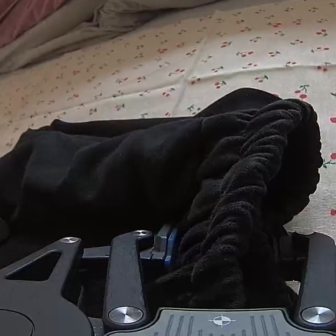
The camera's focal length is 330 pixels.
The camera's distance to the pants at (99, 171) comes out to 160 mm.
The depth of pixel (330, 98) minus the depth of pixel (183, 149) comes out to 101 mm.
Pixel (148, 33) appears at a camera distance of 490 mm.
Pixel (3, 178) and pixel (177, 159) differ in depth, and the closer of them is pixel (177, 159).
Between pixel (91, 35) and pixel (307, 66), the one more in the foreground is pixel (307, 66).
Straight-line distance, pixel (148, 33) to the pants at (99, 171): 393 mm.
